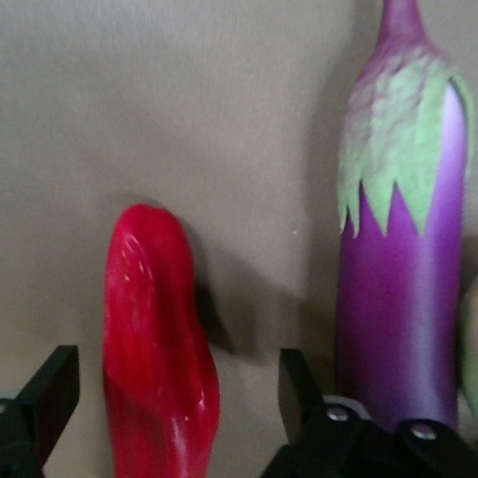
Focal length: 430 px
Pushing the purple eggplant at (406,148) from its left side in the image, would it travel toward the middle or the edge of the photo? the edge
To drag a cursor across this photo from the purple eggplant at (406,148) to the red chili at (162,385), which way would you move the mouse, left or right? left
